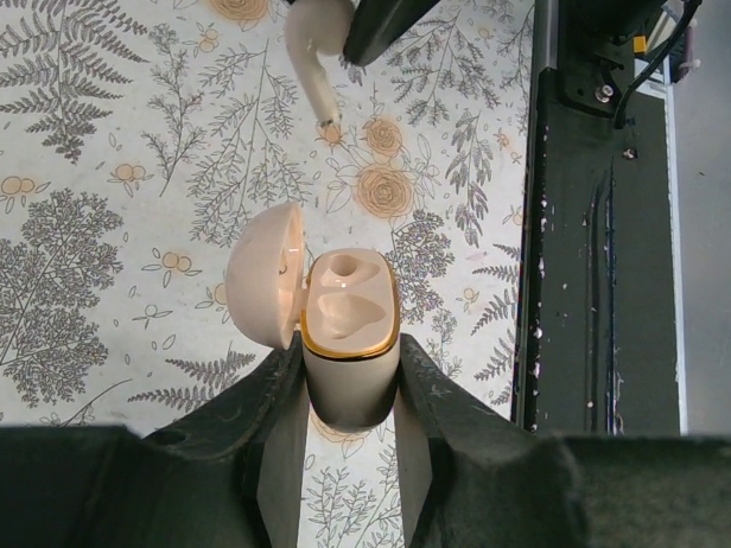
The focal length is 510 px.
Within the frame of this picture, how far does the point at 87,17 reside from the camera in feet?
1.05

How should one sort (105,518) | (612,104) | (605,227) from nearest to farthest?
1. (105,518)
2. (605,227)
3. (612,104)

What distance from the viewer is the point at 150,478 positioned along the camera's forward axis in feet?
0.13

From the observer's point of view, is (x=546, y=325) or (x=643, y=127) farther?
(x=643, y=127)

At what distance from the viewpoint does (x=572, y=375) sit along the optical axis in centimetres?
35.7

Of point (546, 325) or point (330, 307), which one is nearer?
point (330, 307)

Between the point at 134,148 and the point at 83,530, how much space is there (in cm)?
31.7

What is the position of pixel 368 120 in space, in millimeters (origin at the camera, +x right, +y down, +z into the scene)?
(2, -108, 362)

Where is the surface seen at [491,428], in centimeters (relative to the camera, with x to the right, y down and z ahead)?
(2.0, 2.4, 8.0)

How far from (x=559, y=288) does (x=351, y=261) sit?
27.0 centimetres

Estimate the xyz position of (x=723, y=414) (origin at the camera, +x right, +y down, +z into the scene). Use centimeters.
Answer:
(27.1, 10.6, 38.4)

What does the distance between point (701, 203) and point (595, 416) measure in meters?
0.22

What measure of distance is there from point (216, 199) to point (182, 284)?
5.7 centimetres

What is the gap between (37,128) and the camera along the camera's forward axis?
295 millimetres

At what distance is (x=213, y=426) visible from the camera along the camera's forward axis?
78 mm

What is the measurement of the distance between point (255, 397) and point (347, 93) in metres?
0.31

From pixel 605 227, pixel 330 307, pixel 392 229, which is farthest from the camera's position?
pixel 605 227

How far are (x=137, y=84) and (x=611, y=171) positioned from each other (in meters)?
0.36

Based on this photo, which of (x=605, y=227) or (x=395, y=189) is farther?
(x=605, y=227)

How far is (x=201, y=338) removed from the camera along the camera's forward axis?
0.29m

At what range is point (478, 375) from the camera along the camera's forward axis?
0.34 m

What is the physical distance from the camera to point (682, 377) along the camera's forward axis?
382 mm

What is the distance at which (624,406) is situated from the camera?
14.20 inches
